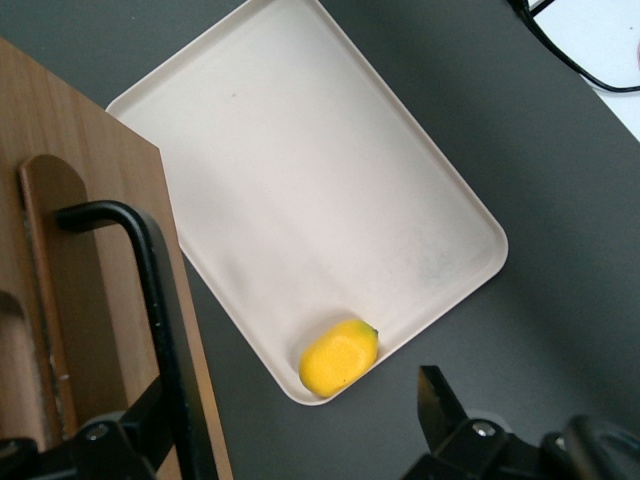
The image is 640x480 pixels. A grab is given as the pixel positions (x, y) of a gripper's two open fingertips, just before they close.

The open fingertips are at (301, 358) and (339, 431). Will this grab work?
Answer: No

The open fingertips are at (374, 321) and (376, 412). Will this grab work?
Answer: No

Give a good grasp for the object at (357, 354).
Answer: [[316, 324], [361, 381]]

